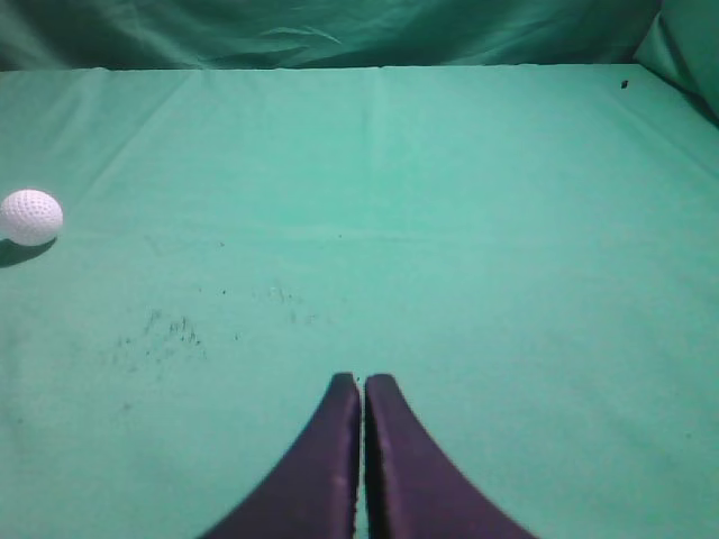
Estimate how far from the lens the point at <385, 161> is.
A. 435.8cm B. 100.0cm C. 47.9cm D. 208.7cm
C.
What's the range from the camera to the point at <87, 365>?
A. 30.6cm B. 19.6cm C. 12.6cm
A.
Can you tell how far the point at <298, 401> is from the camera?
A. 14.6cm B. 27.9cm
B.
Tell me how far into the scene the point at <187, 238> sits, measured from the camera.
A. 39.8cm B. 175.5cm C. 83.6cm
A.
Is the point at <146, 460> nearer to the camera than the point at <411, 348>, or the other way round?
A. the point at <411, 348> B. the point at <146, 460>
B.
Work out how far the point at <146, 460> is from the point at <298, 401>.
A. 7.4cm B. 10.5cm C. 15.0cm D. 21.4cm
A.
